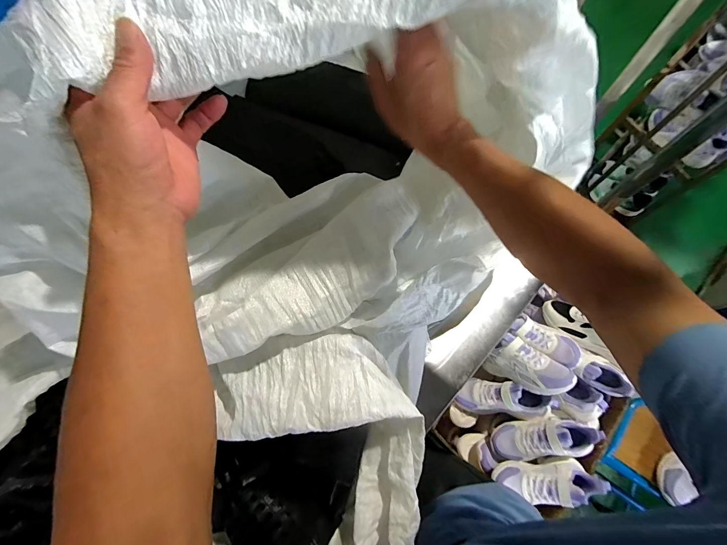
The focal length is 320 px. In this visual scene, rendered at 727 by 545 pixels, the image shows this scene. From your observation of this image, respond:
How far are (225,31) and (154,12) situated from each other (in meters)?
0.05

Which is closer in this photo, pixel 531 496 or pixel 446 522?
pixel 446 522

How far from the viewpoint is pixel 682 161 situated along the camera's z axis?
110.6 centimetres

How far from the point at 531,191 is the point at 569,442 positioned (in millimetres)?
696

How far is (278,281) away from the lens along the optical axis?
1.308ft

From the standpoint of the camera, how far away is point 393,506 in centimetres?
41.7

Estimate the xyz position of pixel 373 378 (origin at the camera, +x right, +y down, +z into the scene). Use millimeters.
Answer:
(13, 135, 407)

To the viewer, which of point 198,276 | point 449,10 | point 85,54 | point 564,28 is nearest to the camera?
point 85,54

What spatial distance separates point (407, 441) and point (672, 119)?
4.529ft

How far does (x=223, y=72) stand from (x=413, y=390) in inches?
17.58

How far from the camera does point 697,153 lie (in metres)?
1.07

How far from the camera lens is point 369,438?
1.516ft

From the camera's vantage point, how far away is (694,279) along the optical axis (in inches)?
60.14

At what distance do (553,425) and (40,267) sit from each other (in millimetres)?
965

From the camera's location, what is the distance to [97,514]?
0.544ft

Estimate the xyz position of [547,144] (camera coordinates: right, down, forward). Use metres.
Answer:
(0.217, -0.152, 0.376)

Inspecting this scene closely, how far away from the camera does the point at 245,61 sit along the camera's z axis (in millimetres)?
238

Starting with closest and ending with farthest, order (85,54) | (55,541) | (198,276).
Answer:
(55,541)
(85,54)
(198,276)

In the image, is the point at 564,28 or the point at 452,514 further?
the point at 452,514

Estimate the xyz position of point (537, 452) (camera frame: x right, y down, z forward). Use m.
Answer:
(0.412, 0.425, 0.753)

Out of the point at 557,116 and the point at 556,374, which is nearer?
the point at 557,116

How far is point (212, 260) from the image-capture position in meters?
0.38

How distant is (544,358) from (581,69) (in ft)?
2.11
